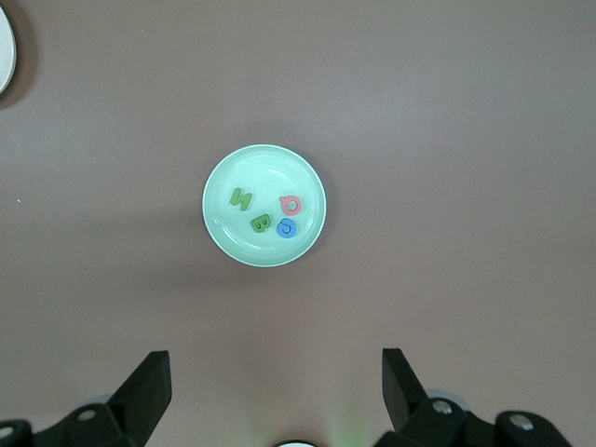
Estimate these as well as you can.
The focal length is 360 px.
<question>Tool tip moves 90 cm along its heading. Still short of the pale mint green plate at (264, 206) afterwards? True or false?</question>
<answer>false</answer>
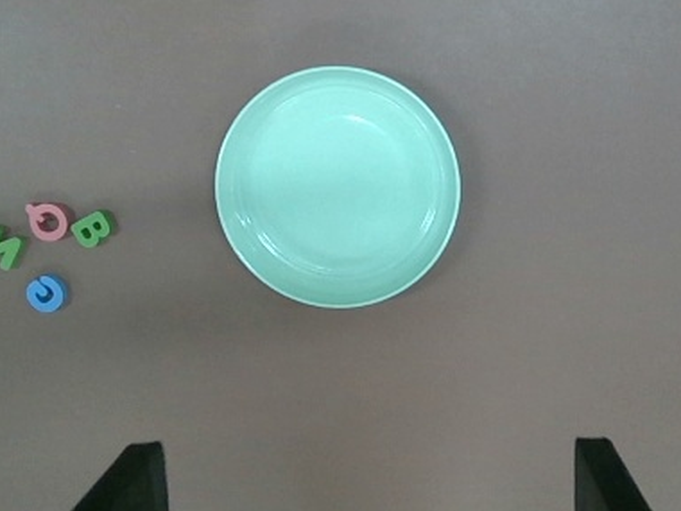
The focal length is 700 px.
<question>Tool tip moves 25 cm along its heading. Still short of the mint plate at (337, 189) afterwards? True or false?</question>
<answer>true</answer>
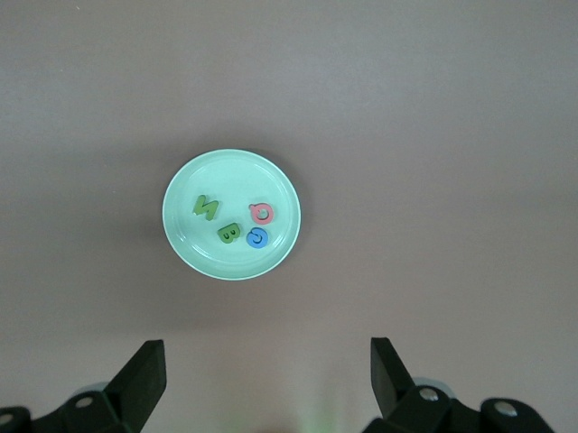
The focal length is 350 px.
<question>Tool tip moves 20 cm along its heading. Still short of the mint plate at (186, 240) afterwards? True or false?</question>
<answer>true</answer>
